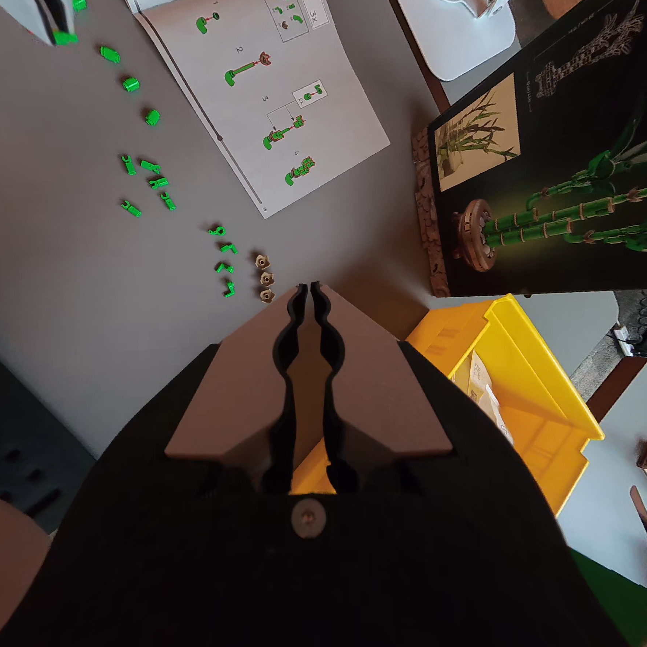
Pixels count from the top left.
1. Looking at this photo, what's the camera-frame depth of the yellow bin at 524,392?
approximately 360 millimeters
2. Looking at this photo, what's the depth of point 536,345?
approximately 293 millimeters
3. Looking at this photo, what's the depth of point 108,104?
approximately 231 millimeters
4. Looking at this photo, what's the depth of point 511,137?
approximately 244 millimeters
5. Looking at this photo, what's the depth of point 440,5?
approximately 339 millimeters
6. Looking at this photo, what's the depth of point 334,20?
approximately 297 millimeters
